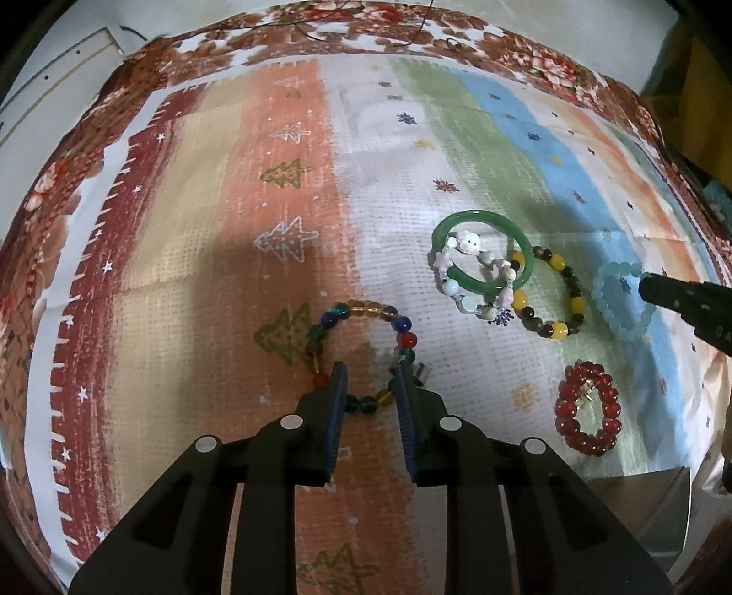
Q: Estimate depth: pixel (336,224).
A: 0.189 meters.
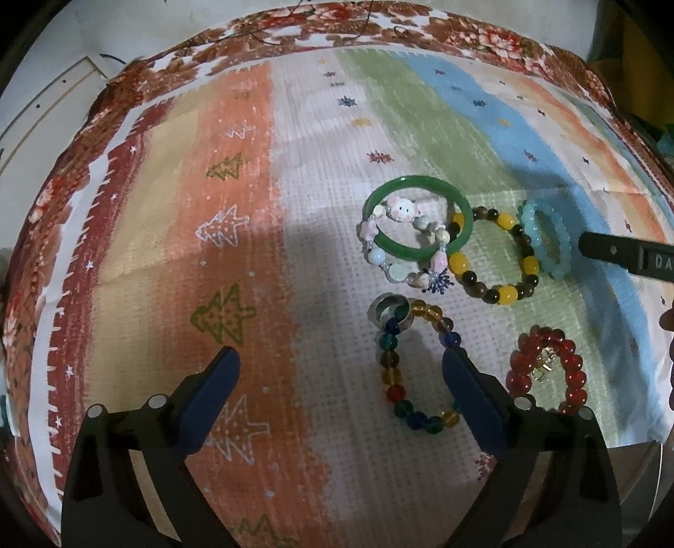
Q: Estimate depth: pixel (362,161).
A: 0.198 meters.
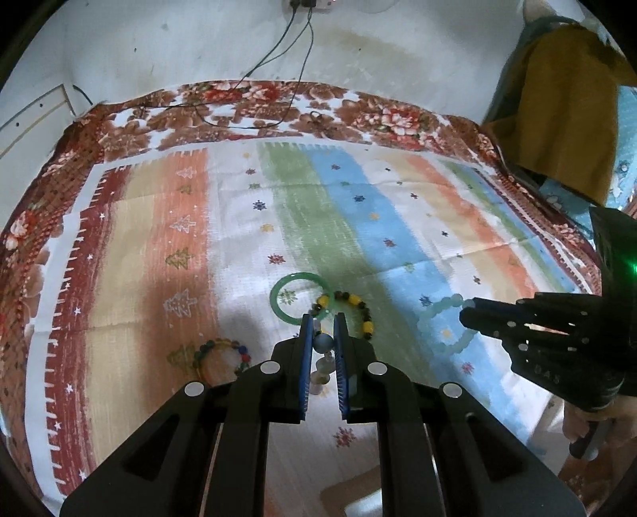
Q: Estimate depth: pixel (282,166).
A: 0.477 meters.
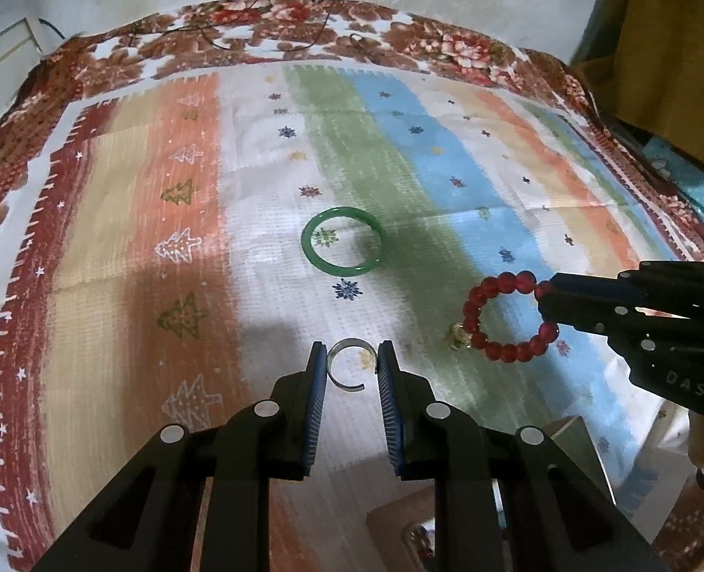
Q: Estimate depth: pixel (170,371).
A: 0.184 meters.
